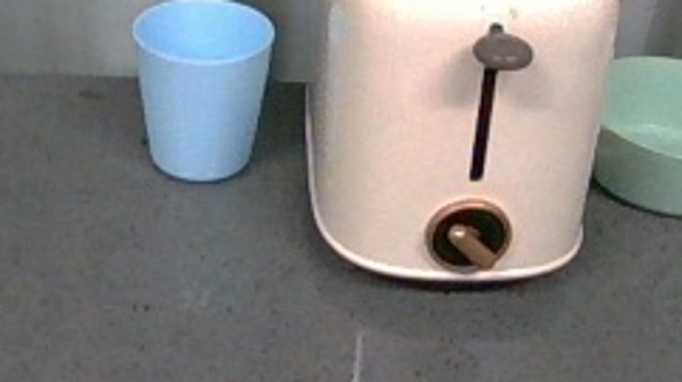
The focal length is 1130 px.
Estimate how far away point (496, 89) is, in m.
0.491
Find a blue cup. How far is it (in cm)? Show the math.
Pixel: (196, 77)
Edges: (142, 89), (261, 89)
Size in pixels = 261 - 142 = 119 px
True size ~ 6.4 cm
Depth = focal length * true size / size in pixels = 1130 * 6.4 / 119 = 60.8 cm
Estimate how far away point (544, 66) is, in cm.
48.8
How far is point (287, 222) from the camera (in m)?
0.607
